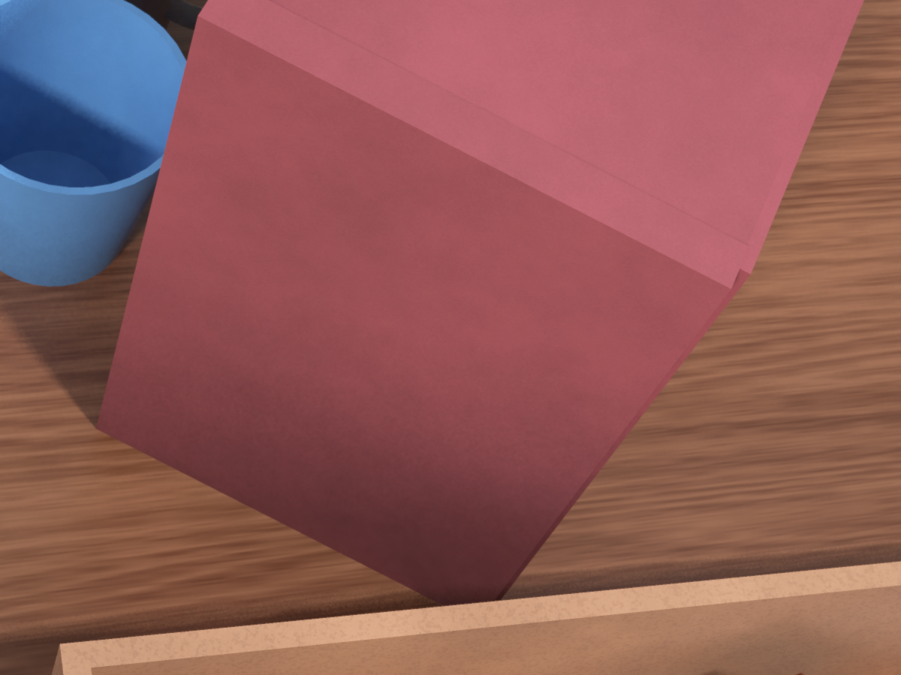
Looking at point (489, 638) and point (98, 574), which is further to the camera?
point (98, 574)

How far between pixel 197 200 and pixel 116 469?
0.608 ft

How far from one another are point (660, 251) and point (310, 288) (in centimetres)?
13.4

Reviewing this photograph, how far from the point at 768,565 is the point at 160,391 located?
262mm

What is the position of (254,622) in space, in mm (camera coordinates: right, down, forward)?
(-73, 107, 794)

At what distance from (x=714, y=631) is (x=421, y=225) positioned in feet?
0.680

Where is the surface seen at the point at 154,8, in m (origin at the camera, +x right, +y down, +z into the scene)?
(-0.121, -0.135, 0.868)

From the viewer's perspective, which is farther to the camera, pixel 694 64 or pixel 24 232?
pixel 24 232

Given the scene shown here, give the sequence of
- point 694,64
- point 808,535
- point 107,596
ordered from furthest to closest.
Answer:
point 808,535
point 107,596
point 694,64

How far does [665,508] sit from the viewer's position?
859mm

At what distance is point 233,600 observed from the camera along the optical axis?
2.610 ft

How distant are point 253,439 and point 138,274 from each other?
3.60 inches

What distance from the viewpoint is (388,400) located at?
0.707 meters

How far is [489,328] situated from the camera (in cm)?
64.8

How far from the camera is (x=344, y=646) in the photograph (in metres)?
0.675

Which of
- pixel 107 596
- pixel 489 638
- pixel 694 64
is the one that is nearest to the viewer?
pixel 694 64

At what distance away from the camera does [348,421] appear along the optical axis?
729 mm

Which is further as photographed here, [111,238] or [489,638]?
[111,238]

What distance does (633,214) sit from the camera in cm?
58.6

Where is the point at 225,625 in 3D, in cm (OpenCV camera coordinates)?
(-8.4, 10.7, 79.0)

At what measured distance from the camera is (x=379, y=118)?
1.920ft

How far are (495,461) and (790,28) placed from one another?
0.583 feet

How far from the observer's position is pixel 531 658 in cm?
72.7
